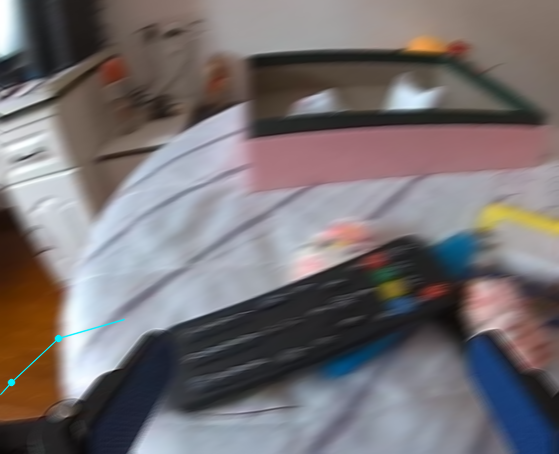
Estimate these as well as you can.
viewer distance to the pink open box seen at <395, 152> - 264 millimetres.
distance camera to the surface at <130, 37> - 1122 millimetres.
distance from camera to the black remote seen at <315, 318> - 152 millimetres.
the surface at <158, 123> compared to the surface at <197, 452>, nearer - The surface at <197, 452>.
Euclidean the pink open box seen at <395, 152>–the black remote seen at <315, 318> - 168 millimetres.
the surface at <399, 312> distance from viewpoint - 144 millimetres.
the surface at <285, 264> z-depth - 208 millimetres.
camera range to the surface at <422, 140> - 259 millimetres.
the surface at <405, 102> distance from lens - 308 millimetres.
